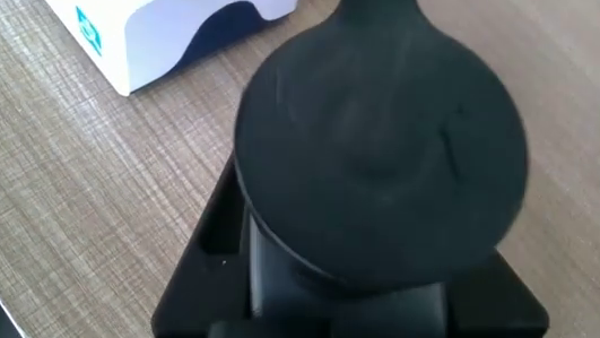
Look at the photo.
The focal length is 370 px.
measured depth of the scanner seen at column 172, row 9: 14.2 centimetres
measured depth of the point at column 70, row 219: 14.7 centimetres
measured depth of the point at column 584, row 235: 22.5 centimetres
